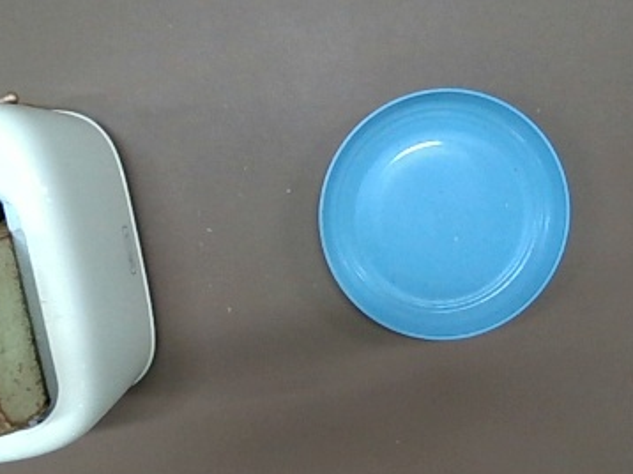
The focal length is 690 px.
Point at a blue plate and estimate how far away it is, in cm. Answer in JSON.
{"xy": [446, 200], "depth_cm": 55.8}
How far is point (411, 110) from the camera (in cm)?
53.7
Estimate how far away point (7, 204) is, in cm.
40.6
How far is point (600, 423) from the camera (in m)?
0.591
